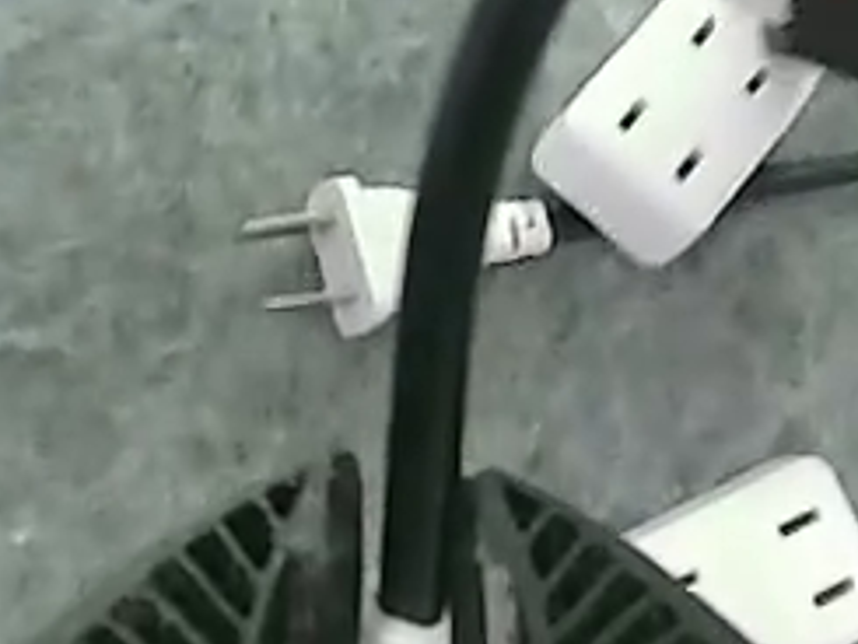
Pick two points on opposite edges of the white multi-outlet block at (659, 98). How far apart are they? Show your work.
True size ≈ 3.0 cm
Edges: (609, 54), (748, 177)
Size in pixels = √((748 - 609)² + (177 - 54)²) = 186 px
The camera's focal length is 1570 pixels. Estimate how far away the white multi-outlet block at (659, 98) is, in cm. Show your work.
Distance = focal length × true size / size in pixels = 1570 × 3.0 / 186 = 25.3 cm
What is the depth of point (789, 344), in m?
0.272
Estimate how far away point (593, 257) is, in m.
0.266
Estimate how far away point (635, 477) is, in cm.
26.0
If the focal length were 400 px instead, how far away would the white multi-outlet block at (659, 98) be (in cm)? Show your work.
Distance = focal length × true size / size in pixels = 400 × 3.0 / 186 = 6.5 cm
